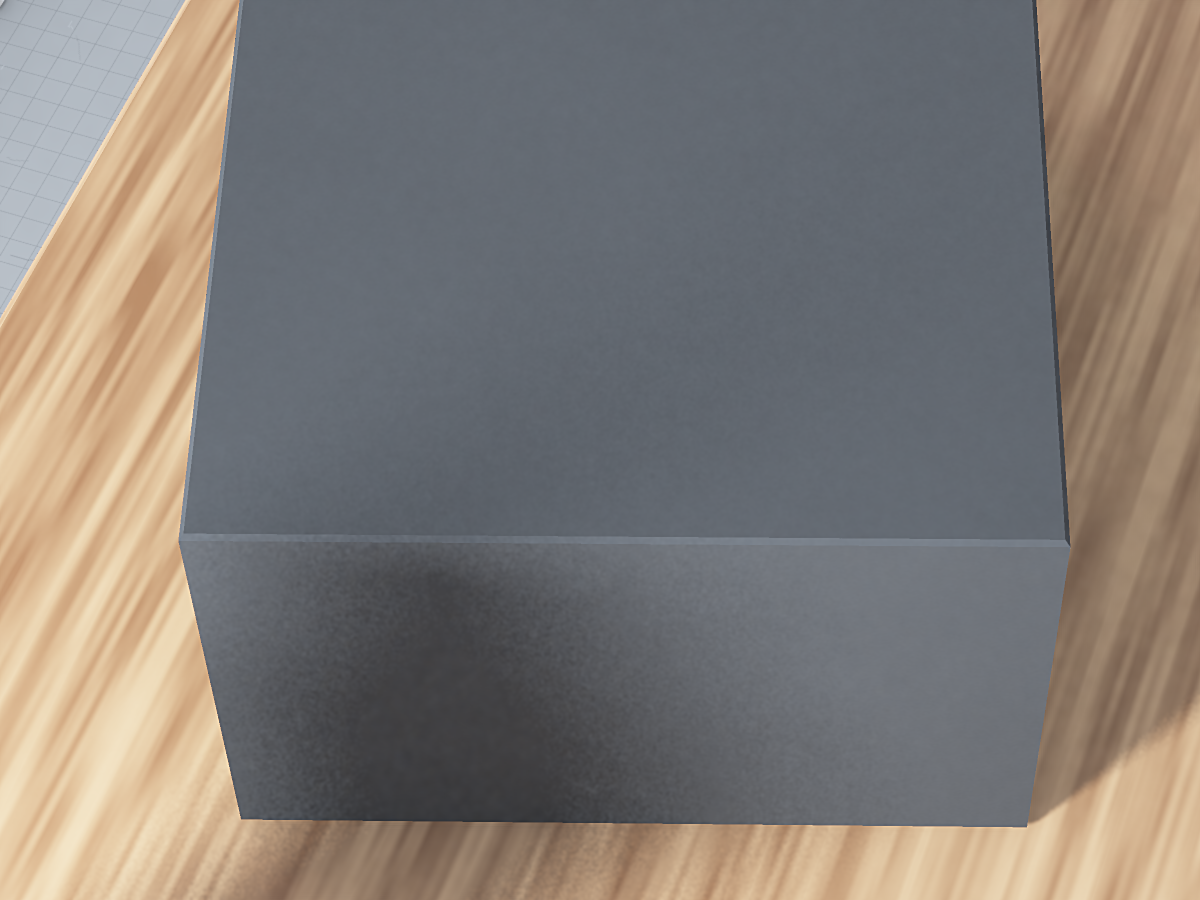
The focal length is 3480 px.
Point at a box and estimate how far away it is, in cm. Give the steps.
Location: (631, 413)
Edges: (193, 413), (1061, 413)
Size in the image = 1061 - 193 = 868 px
Real size ≈ 13.4 cm
Depth = focal length * real size / size in the image = 3480 * 13.4 / 868 = 53.7 cm
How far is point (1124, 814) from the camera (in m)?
0.595
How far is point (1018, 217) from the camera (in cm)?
55.8
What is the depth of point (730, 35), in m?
0.582
